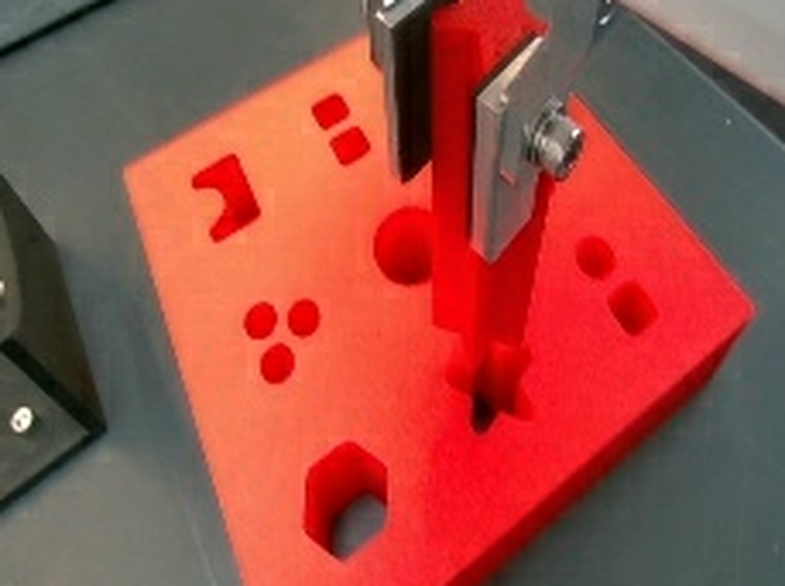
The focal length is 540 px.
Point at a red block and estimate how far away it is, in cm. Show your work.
Location: (629, 313)
Opposite edges: (196, 129), (537, 527)
Size in pixels = sqrt((537 - 196)**2 + (527 - 129)**2) = 524 px
Physical size ~ 23.4 cm
Depth = focal length * physical size / size in pixels = 540 * 23.4 / 524 = 24.1 cm
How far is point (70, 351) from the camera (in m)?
0.272
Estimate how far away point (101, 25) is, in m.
0.422
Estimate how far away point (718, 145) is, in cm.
34.0
